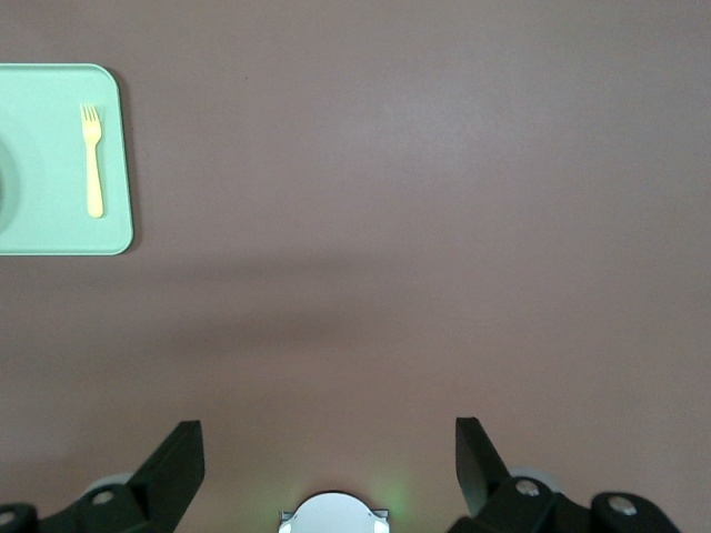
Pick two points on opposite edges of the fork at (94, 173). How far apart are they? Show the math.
Actual size ≈ 15.7 cm
Edges: (90, 105), (97, 217)
Apparent size = √((97 − 90)² + (217 − 105)²) = 112 px
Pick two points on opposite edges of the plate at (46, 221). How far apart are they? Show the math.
Actual size ≈ 26.9 cm
Edges: (66, 64), (66, 254)
Apparent size = 254 − 64 = 190 px
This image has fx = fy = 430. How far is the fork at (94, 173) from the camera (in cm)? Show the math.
Depth = focal length × actual size ÷ apparent size = 430 × 15.7 ÷ 112 = 60.3 cm
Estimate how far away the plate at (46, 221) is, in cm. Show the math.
Depth = focal length × actual size ÷ apparent size = 430 × 26.9 ÷ 190 = 60.9 cm
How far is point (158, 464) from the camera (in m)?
0.118
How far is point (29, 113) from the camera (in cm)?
60.3
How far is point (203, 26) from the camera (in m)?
0.578
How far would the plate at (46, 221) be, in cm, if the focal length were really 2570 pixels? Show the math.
Depth = focal length × actual size ÷ apparent size = 2570 × 26.9 ÷ 190 = 363.9 cm
